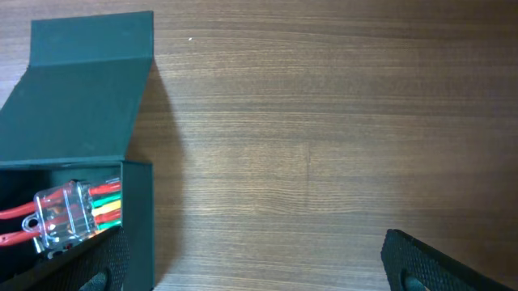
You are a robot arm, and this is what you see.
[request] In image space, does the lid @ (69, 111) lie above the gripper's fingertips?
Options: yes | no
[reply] yes
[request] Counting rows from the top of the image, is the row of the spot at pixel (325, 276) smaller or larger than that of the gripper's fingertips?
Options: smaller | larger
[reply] larger
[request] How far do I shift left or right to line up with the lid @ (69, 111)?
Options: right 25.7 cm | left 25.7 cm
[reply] left 25.7 cm
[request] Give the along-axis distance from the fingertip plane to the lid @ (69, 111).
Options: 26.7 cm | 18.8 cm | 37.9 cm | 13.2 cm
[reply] 26.7 cm
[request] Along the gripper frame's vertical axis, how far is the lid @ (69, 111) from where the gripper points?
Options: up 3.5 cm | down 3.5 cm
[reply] down 3.5 cm
